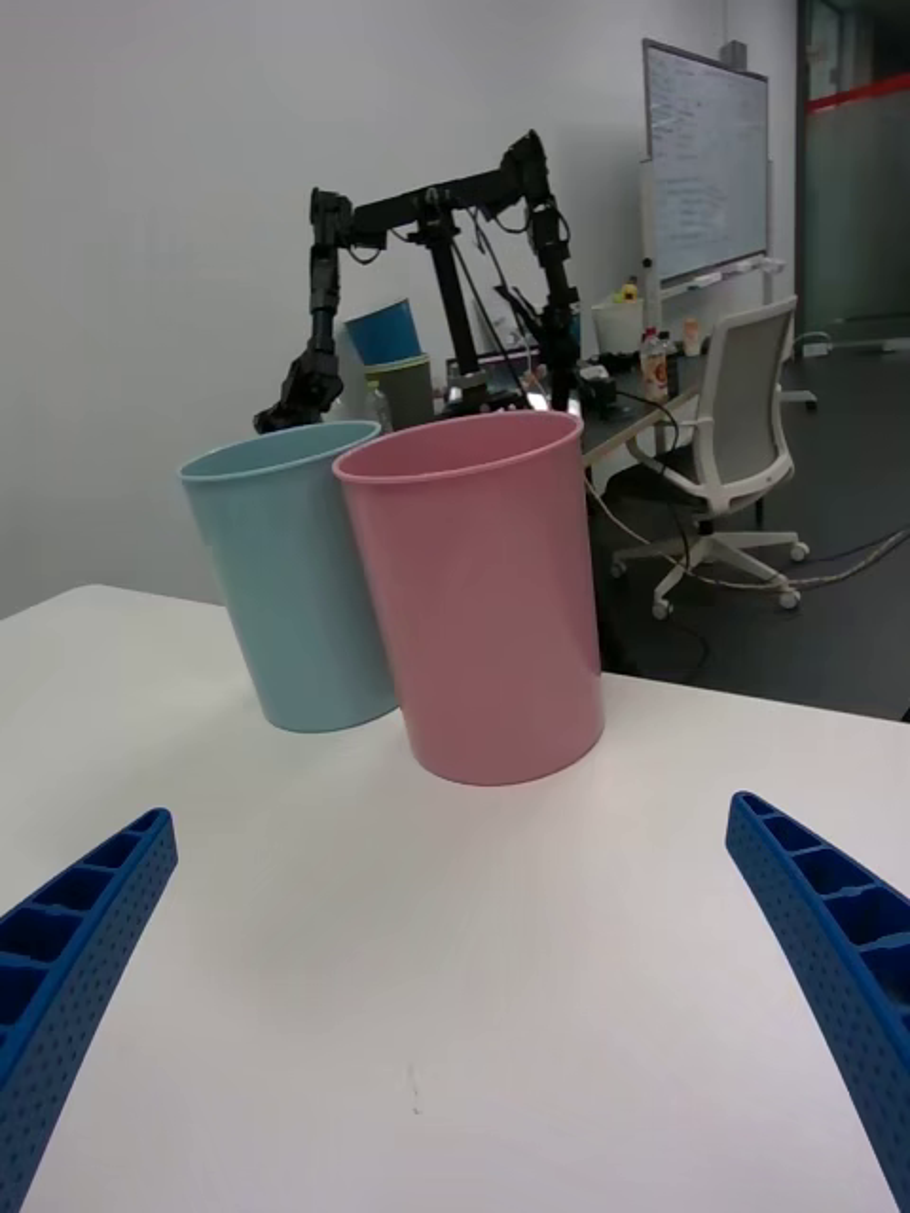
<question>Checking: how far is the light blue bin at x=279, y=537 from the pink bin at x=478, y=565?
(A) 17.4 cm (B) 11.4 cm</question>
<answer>A</answer>
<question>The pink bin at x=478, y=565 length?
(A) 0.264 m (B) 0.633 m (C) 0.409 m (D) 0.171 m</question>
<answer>A</answer>
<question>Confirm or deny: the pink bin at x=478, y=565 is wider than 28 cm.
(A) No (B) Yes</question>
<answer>A</answer>
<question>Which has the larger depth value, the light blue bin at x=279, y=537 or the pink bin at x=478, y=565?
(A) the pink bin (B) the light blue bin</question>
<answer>B</answer>
